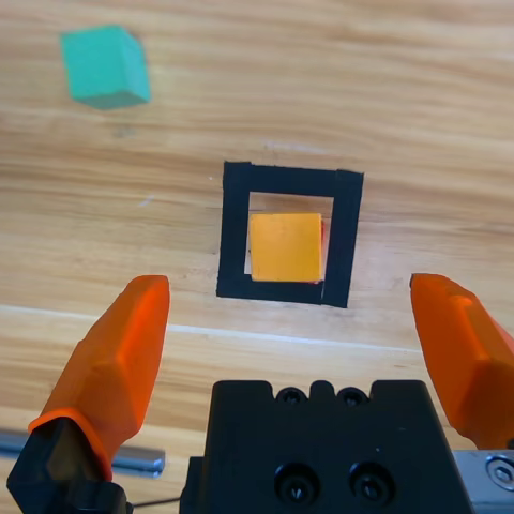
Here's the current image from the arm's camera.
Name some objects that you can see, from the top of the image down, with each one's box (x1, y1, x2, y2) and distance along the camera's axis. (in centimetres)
- green cube: [61, 26, 151, 109], 26.4 cm
- orange cube: [250, 213, 323, 283], 23.8 cm

